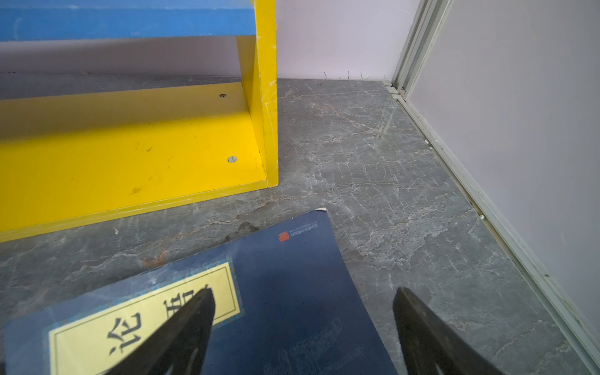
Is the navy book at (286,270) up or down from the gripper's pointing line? Down.
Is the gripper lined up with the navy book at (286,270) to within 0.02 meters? No.
